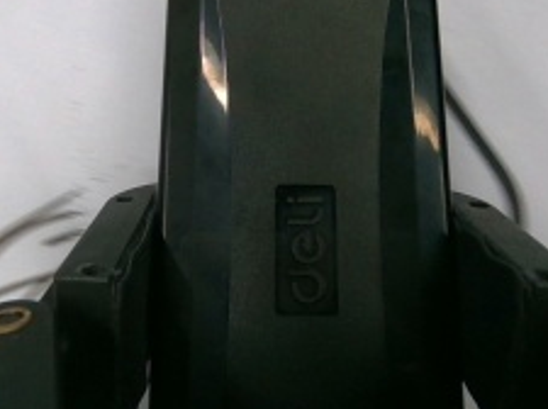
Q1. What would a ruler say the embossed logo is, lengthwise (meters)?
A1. 0.018 m

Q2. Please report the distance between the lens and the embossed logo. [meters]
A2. 0.076 m

